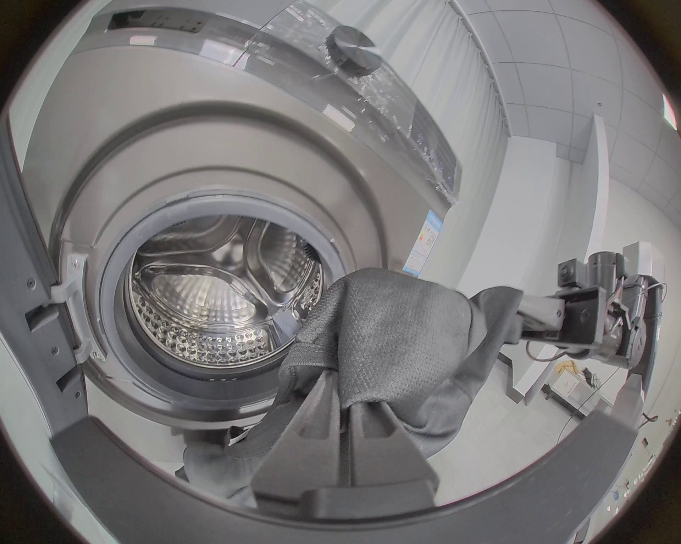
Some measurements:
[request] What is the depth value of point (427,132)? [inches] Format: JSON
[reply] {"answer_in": 8.2}
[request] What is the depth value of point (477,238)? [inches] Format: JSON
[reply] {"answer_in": 74.8}
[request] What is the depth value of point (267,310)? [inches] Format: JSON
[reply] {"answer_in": 21.5}
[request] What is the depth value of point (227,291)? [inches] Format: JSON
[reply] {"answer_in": 17.9}
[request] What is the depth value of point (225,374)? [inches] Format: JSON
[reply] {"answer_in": 11.0}
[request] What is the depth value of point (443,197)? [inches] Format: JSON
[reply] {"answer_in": 11.1}
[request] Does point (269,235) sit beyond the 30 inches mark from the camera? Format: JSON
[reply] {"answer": false}
